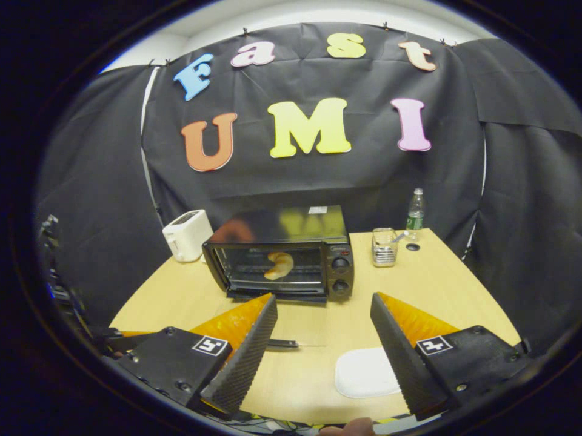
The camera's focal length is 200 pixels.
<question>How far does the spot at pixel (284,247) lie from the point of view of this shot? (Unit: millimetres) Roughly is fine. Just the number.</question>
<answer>401</answer>
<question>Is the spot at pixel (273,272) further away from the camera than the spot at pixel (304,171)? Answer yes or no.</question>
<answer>No</answer>
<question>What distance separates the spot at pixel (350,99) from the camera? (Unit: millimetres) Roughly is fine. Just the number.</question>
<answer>681</answer>
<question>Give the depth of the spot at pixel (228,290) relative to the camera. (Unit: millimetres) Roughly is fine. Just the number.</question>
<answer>478</answer>
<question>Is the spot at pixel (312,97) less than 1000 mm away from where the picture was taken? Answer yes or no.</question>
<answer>Yes</answer>
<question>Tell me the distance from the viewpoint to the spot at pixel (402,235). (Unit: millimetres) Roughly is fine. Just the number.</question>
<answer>468</answer>
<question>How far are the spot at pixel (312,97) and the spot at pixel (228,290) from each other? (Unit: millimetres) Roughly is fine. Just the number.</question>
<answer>908</answer>
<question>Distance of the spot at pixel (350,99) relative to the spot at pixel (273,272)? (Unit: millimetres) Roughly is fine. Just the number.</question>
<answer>847</answer>
